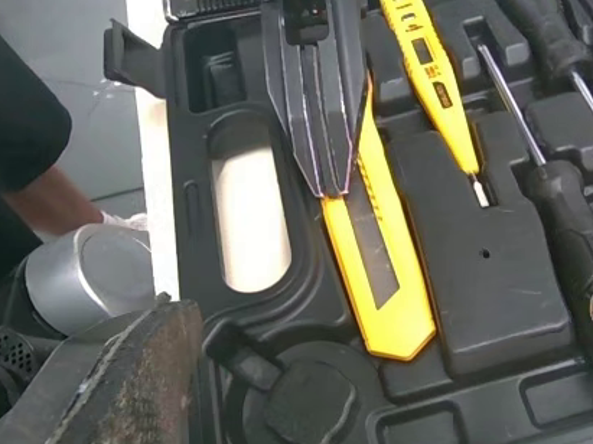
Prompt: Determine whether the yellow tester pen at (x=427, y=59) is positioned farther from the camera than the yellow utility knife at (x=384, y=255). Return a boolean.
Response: True

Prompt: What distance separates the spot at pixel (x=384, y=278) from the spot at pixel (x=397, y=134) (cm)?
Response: ~6.7 centimetres.

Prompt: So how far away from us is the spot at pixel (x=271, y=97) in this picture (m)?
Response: ~0.217 metres.

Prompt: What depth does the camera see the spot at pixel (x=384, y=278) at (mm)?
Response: ~189 millimetres.

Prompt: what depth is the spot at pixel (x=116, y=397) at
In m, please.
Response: ~0.066 metres.

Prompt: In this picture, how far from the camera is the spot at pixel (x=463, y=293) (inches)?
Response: ~6.8 inches.

